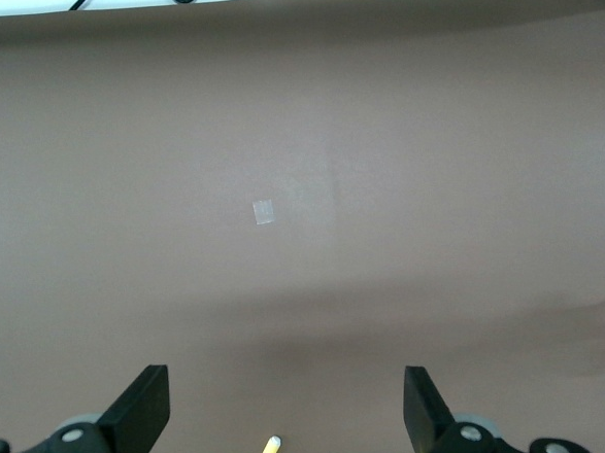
Input: Estimate the true distance between point (0, 41) and point (39, 78). Round it.
Output: About 3 inches
Input: What's the camera's distance to point (0, 41)? Round it.
Output: About 21 inches
Input: What's the range from the camera to point (388, 292)? Round it.
Output: About 21 inches
Input: what depth is point (39, 78) at
Round it.
Output: About 21 inches
Input: depth from camera for point (333, 431)
Round it.
Output: About 21 inches
Input: Looking at this photo, what's the depth of point (73, 132)? Round it.
Output: About 21 inches
Input: i need the depth for point (34, 252)
Round it.
Output: About 21 inches
Input: Find the depth of point (436, 64). Round it.
Output: About 21 inches
